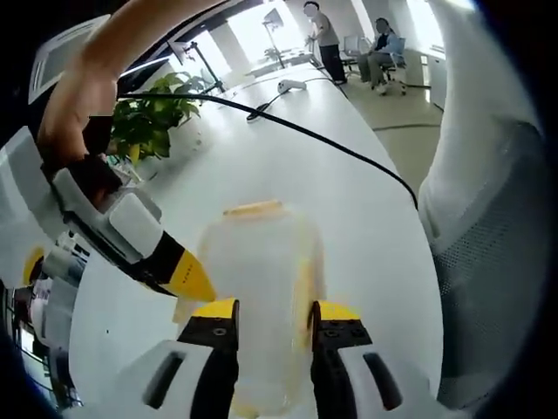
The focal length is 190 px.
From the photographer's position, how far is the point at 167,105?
403mm

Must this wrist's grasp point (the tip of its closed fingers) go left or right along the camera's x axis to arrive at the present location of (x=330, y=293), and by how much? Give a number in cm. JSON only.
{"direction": "right", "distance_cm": 5.6}

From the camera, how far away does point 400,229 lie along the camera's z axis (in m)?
0.179

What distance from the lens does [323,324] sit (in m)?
0.081

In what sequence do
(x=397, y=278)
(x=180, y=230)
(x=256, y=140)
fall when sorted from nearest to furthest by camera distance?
(x=397, y=278)
(x=180, y=230)
(x=256, y=140)

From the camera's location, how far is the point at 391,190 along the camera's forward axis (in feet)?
0.702

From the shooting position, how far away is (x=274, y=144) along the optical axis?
0.389 meters

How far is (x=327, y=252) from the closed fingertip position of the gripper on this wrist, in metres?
0.096

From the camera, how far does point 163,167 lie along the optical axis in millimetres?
627

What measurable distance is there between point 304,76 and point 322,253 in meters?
1.028

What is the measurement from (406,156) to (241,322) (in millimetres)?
1731

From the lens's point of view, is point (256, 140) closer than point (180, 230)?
No

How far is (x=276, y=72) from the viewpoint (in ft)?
4.041

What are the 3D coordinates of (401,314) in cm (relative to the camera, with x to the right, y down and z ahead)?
(11.9, 9.4, 12.8)

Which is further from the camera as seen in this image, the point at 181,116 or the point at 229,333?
the point at 181,116

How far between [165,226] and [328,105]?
1.721ft

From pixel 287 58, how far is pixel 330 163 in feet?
11.129

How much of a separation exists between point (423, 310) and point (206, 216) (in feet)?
1.150

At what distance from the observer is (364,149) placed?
0.279 meters

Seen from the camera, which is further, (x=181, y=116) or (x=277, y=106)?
(x=277, y=106)

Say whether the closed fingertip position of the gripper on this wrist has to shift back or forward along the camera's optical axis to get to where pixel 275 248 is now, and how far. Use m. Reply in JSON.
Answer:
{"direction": "forward", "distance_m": 0.086}

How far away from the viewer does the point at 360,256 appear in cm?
18.2

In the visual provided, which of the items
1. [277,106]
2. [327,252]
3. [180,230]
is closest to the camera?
[327,252]

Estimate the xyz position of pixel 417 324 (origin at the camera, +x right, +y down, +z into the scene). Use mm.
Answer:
(133, 102, 114)

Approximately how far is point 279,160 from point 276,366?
0.325m

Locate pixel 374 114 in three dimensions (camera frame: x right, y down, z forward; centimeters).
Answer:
(120.2, -125.3, 179.6)

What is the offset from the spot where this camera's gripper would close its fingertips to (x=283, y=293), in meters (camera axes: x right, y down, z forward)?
(0.009, 0.029, 0.054)
